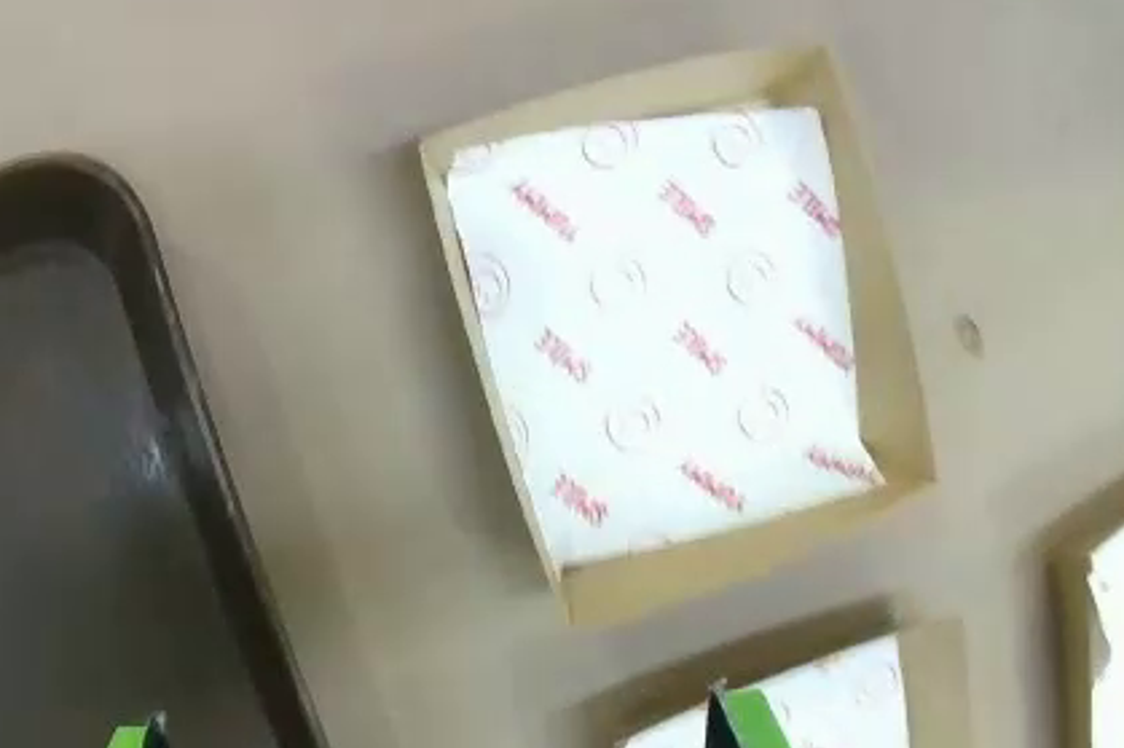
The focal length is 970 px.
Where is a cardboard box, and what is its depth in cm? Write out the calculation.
Location: (626, 585)
Edge pixels: (616, 79), (764, 572)
Size in pixels = sqrt((764 - 616)^2 + (572 - 79)^2) = 515 px
True size: about 15.5 cm
Distance = focal length * true size / size in pixels = 970 * 15.5 / 515 = 29.2 cm
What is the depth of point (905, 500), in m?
0.29
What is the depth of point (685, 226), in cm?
29.6
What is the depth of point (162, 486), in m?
0.28
